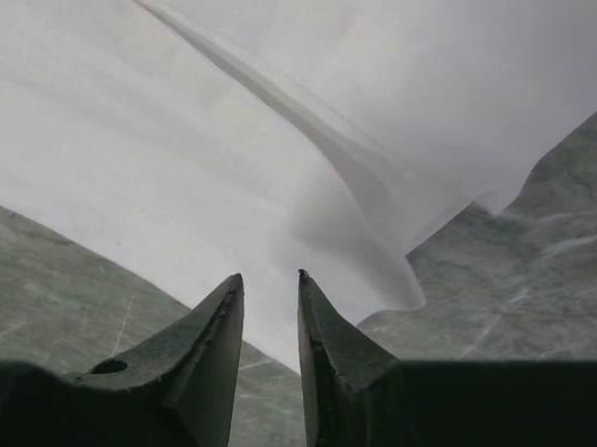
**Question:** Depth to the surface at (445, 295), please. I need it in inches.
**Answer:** 7.9 in

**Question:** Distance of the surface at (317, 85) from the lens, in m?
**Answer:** 0.143 m

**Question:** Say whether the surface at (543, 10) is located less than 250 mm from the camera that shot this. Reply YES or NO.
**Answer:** YES

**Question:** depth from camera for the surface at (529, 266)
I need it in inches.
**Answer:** 7.1 in

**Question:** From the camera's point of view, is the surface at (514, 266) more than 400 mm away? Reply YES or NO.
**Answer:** NO

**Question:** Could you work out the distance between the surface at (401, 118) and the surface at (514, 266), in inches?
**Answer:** 3.3 in

